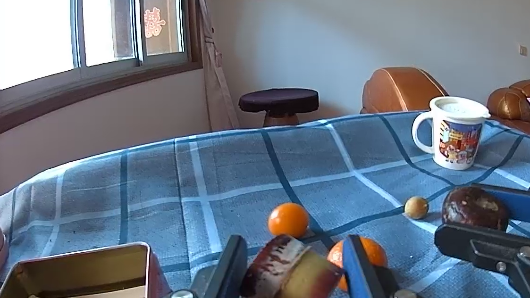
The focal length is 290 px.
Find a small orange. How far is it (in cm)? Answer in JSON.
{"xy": [290, 218], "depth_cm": 27.1}
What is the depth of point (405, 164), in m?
0.423
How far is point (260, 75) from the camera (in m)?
2.451
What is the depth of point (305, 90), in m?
2.221
